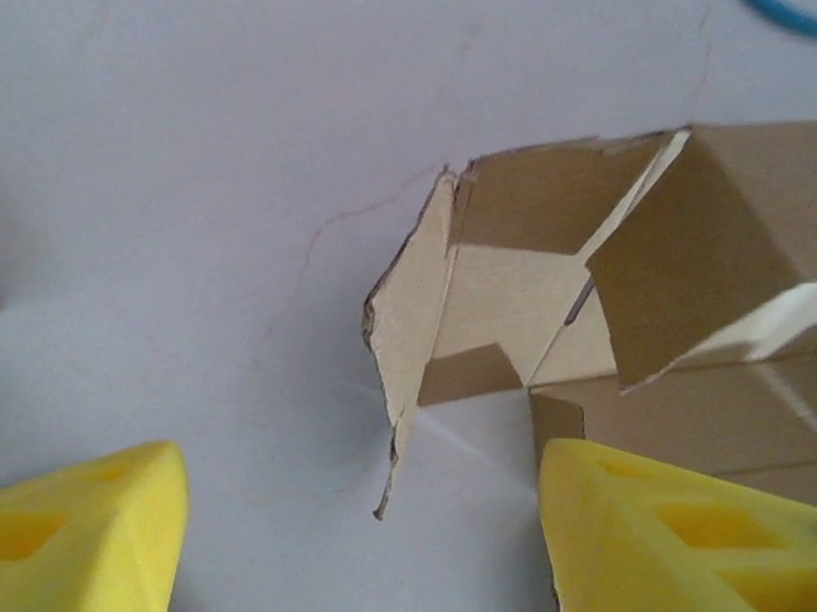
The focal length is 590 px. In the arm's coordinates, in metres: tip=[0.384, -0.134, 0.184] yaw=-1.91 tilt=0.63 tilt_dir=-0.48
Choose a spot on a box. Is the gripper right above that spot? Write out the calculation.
Box: pixel (637, 279)
Where the gripper would land: (326, 401)
Gap right in the picture ≈ 0.077 m
Gap up in the picture ≈ 0.038 m
Picture right, in the arm's axes = (cos(yaw), sin(yaw)) = (cos(-1.91), sin(-1.91)) = (-0.333, -0.943)
Picture up, in the arm's axes = (-sin(yaw), cos(yaw)) = (0.943, -0.333)
Move = gap right * picture right + gap up * picture up = 0.077 * (-0.333, -0.943) + 0.038 * (0.943, -0.333) = (0.010, -0.085) m
Goal = tip + move = (0.384, -0.134) + (0.010, -0.085) = (0.394, -0.219) m
Length of the move = sqrt(0.010^2 + (-0.085)^2) = 0.086 m
Lined up (within 0.02 m)? 0.086 >= 0.02, so no
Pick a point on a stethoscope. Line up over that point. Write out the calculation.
Stethoscope: pixel (778, 11)
Where the gripper would land: (326, 401)
Gap right in the picture ≈ 0.227 m
Gap up in the picture ≈ 0.186 m
Picture right, in the arm's axes = (cos(yaw), sin(yaw)) = (cos(-1.91), sin(-1.91)) = (-0.333, -0.943)
Picture up, in the arm's axes = (-sin(yaw), cos(yaw)) = (0.943, -0.333)
Move = gap right * picture right + gap up * picture up = 0.227 * (-0.333, -0.943) + 0.186 * (0.943, -0.333) = (0.100, -0.276) m
Goal = tip + move = (0.384, -0.134) + (0.100, -0.276) = (0.484, -0.410) m
Length of the move = sqrt(0.100^2 + (-0.276)^2) = 0.294 m
Lined up before moving (within 0.02 m)? 0.294 >= 0.02, so no
